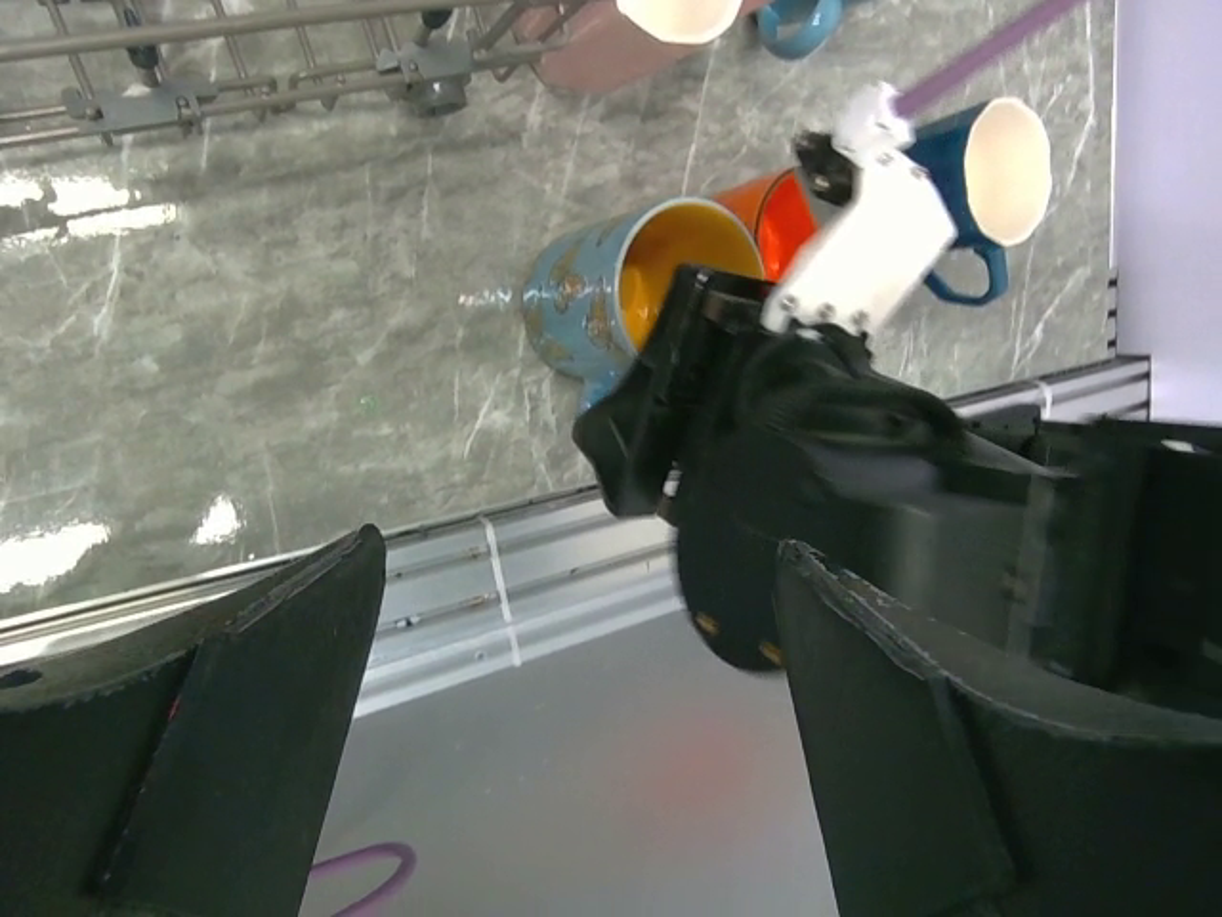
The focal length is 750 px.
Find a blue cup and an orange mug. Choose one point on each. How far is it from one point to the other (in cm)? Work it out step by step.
Blue cup: pixel (986, 157), depth ≈ 45.2 cm
Orange mug: pixel (787, 214), depth ≈ 44.6 cm
Difference in the image plane ≈ 12.9 cm
Depth difference = 45.2 - 44.6 = 0.6 cm
Straight-line distance = sqrt(difference in the image plane^2 + depth difference^2) = sqrt(12.9^2 + 0.6^2) = 12.9 cm
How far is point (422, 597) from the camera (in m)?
0.419
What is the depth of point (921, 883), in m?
0.081
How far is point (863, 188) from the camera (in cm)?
24.1
